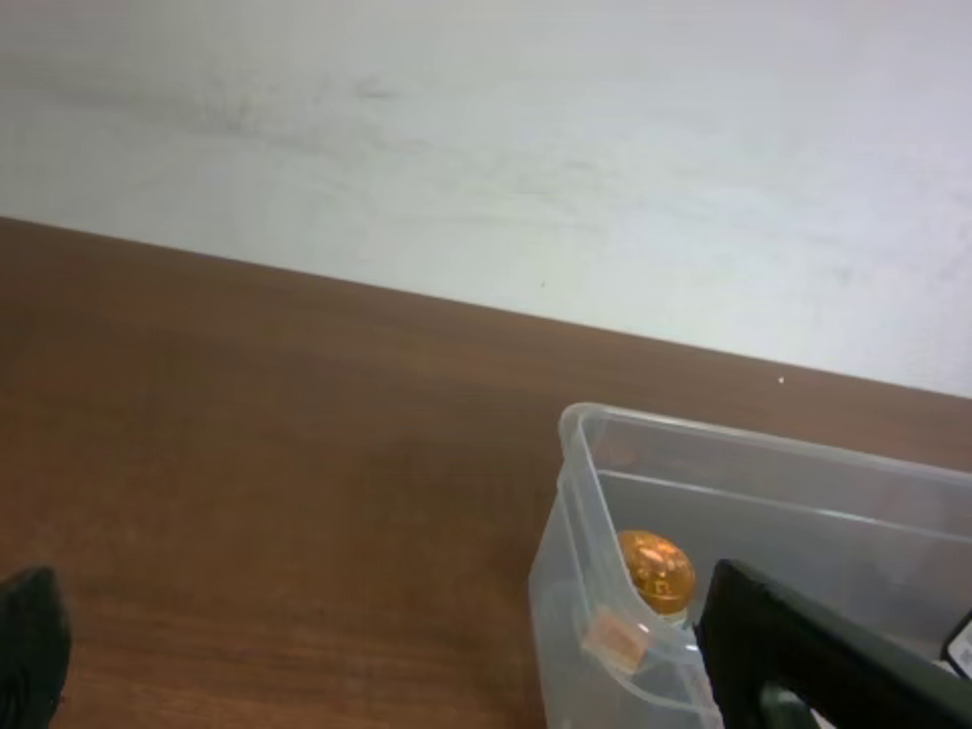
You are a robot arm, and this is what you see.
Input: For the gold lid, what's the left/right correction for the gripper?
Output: right 4.6 inches
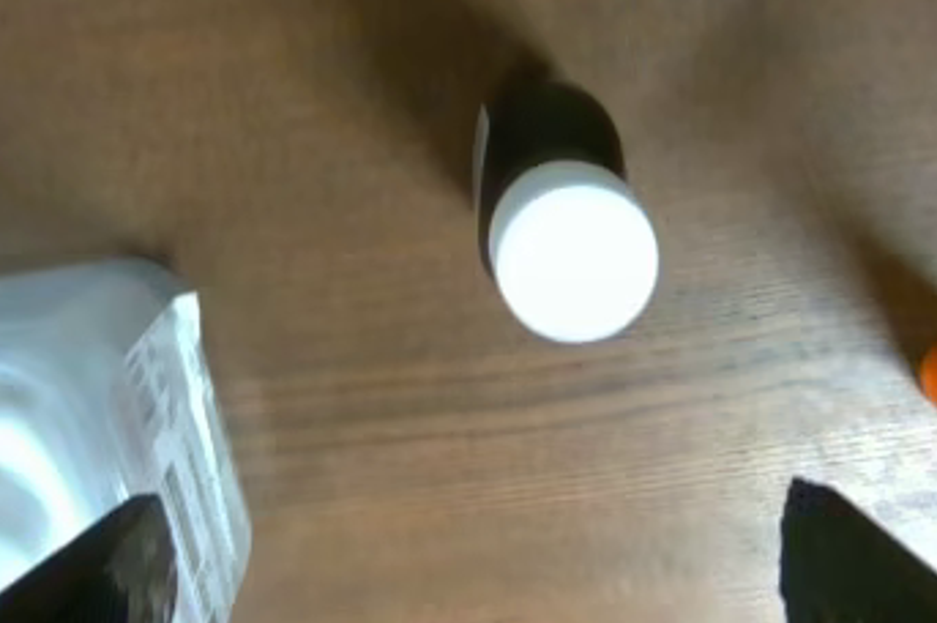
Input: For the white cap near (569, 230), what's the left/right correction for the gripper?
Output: right 0.9 inches
